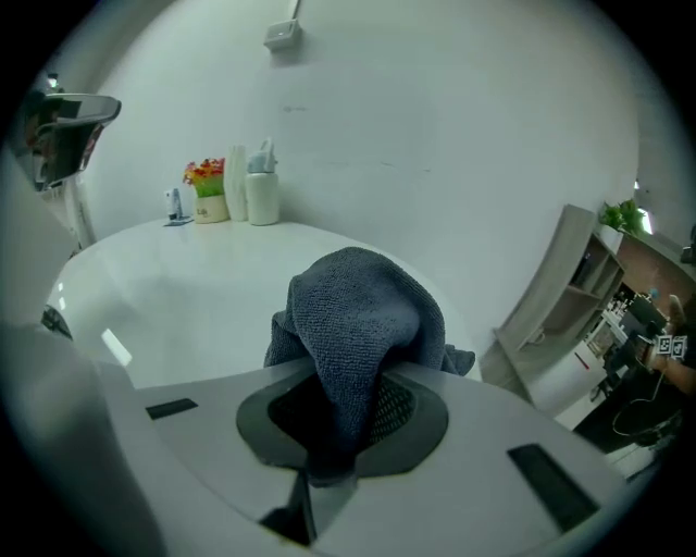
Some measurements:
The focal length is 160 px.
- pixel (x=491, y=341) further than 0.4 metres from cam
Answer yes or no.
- yes
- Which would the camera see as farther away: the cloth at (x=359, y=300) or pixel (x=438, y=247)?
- pixel (x=438, y=247)
